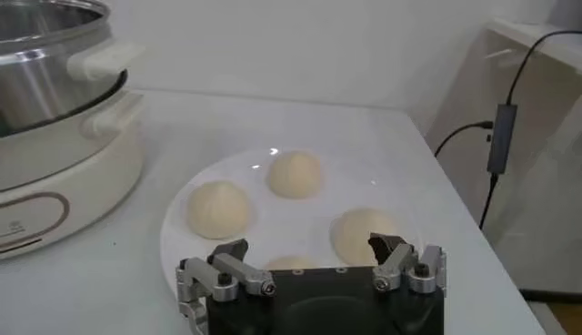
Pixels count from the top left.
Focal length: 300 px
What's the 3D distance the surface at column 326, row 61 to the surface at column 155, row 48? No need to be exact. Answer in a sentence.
The distance separating the surface at column 326, row 61 and the surface at column 155, row 48 is roughly 35 centimeters.
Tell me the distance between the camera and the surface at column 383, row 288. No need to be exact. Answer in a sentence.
Along the camera's viewing axis, the surface at column 383, row 288 is 14 centimeters out.
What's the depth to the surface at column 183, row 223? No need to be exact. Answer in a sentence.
As far as I can tell, the surface at column 183, row 223 is 37 centimeters from the camera.
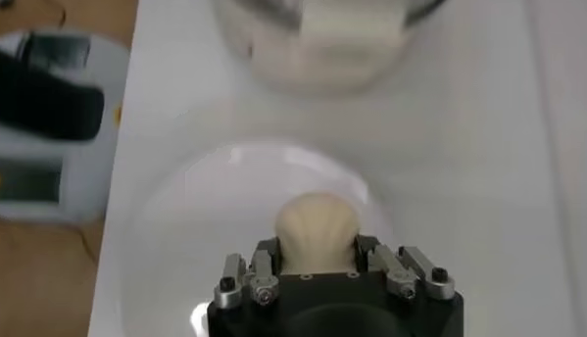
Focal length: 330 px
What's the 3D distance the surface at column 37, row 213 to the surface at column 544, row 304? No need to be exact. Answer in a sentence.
The distance separating the surface at column 37, row 213 and the surface at column 544, row 304 is roughly 112 centimeters.
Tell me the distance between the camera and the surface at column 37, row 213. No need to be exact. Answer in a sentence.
Along the camera's viewing axis, the surface at column 37, row 213 is 89 centimeters out.
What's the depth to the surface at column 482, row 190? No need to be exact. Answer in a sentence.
As far as I can tell, the surface at column 482, row 190 is 41 centimeters from the camera.
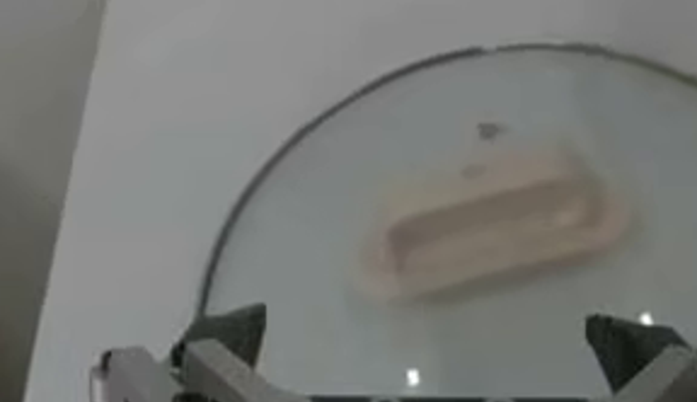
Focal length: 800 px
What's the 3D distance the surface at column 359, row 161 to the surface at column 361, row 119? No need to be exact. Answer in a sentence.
The distance separating the surface at column 359, row 161 and the surface at column 361, row 119 is roughly 3 centimeters.
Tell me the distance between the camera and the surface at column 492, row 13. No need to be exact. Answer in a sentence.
Along the camera's viewing axis, the surface at column 492, row 13 is 45 centimeters out.
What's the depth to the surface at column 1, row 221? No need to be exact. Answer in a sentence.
As far as I can tell, the surface at column 1, row 221 is 76 centimeters from the camera.
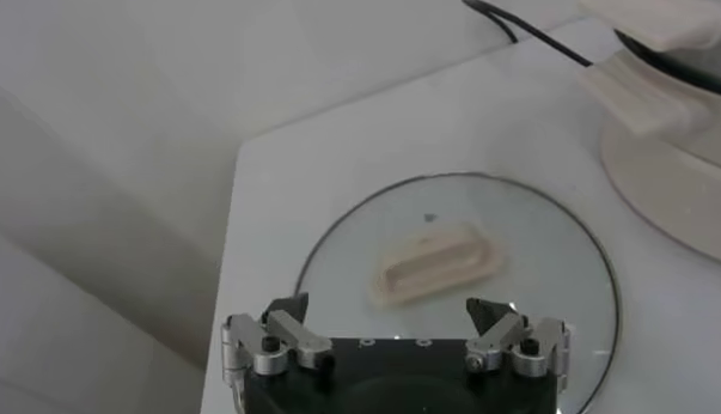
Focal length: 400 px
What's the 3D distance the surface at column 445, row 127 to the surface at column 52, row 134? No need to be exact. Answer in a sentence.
The distance separating the surface at column 445, row 127 and the surface at column 52, row 134 is roughly 53 centimeters.
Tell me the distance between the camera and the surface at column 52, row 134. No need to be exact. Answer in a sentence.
Along the camera's viewing axis, the surface at column 52, row 134 is 54 centimeters out.
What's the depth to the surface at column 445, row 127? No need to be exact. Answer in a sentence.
As far as I can tell, the surface at column 445, row 127 is 49 centimeters from the camera.
